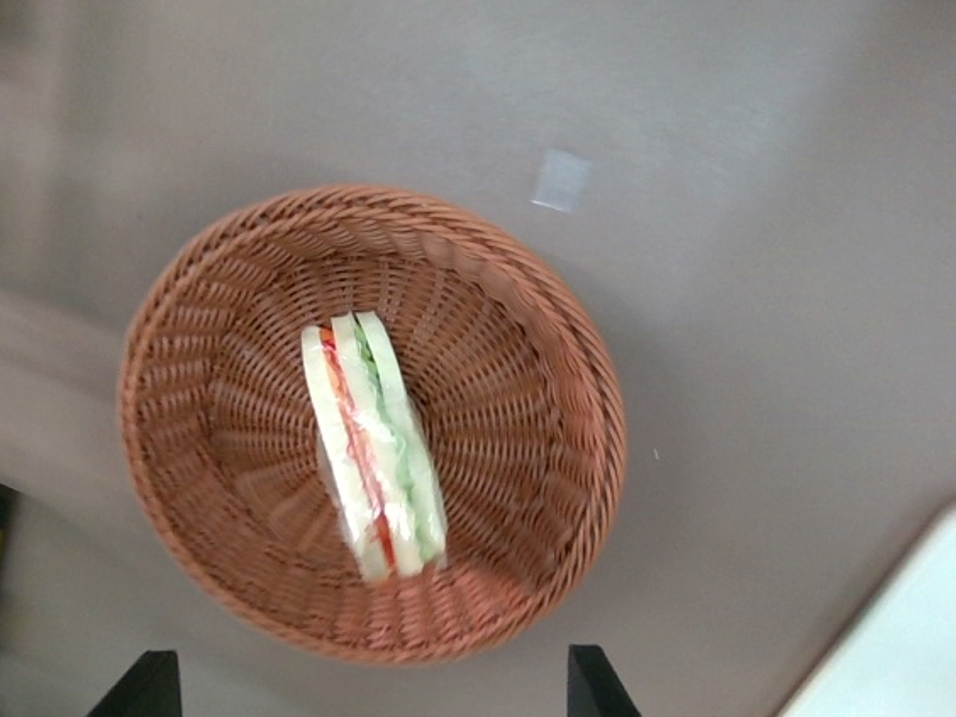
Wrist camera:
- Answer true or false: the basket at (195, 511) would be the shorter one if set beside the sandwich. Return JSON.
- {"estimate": "false"}
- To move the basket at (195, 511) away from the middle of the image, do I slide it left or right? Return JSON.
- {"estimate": "left"}
